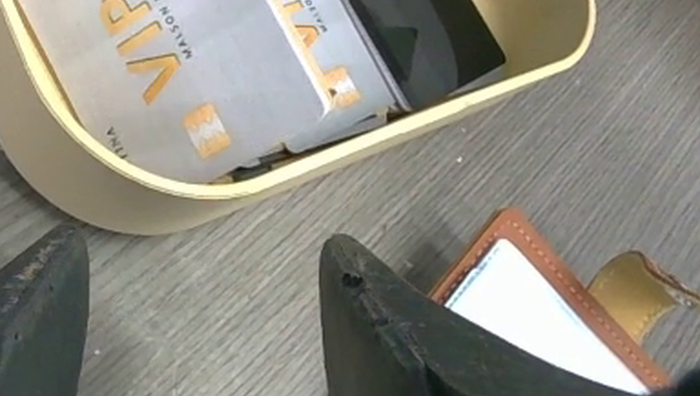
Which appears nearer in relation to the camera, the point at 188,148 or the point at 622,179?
the point at 188,148

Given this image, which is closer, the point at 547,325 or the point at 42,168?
the point at 42,168

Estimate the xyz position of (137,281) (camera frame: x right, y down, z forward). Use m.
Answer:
(-0.051, 0.020, 0.186)

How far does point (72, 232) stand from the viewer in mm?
138

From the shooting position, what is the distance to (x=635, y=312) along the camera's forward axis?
9.68 inches

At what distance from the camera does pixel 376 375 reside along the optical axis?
0.10 meters

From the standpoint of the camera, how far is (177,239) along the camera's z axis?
19.6cm

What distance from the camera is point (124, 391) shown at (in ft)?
0.58

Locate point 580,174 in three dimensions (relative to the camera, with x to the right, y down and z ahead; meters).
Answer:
(0.081, -0.009, 0.300)

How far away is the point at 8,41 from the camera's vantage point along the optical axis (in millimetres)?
142

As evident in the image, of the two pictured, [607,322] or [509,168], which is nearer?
[607,322]

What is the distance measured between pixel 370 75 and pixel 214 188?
7.4 cm

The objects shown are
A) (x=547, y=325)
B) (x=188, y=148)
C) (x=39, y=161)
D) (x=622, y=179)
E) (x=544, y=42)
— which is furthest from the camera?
(x=622, y=179)

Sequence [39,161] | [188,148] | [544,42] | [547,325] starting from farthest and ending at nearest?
[544,42] → [547,325] → [188,148] → [39,161]

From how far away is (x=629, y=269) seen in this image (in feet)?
0.80

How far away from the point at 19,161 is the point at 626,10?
278mm

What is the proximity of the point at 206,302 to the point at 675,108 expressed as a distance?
23.8 cm

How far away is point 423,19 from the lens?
0.24 metres

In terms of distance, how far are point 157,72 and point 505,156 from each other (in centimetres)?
14.2

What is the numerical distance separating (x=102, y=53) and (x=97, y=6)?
11 mm

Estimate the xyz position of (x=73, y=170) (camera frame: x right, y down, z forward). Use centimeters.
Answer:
(-5.5, -0.5, 15.1)

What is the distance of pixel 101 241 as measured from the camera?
0.18 metres
